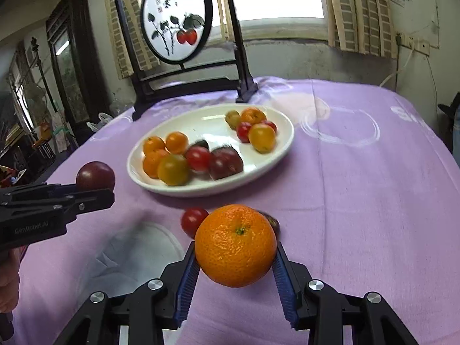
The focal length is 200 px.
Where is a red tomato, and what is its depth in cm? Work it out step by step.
Location: (192, 218)
Opposite edges: (184, 232), (199, 208)
Size in the image = √((199 − 184)² + (232 − 208)²) = 28 px
Real size ≈ 2.8 cm
Distance = focal length × real size ÷ size in the image = 200 × 2.8 ÷ 28 = 20.0 cm
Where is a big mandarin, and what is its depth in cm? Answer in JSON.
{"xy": [236, 245], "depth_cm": 9.6}
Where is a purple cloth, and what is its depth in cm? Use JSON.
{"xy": [370, 200], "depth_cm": 18.9}
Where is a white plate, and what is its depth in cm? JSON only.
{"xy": [203, 123], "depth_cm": 37.6}
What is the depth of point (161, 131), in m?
0.353
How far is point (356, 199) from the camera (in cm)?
19.6
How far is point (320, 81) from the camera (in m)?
0.460
